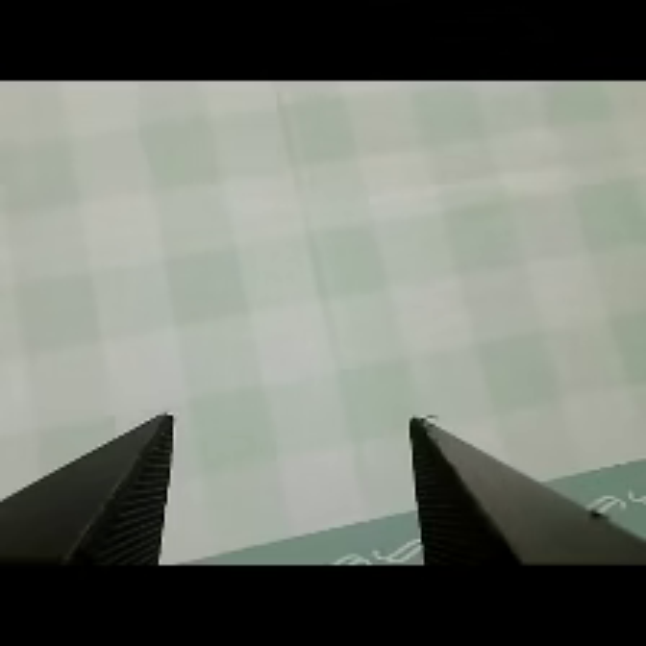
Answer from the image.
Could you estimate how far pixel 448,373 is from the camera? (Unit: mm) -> 365 mm
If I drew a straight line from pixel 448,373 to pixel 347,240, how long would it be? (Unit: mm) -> 89 mm
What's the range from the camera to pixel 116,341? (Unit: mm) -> 355 mm
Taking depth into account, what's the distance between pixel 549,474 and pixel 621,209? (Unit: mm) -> 155 mm
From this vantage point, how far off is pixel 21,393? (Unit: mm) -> 347 mm
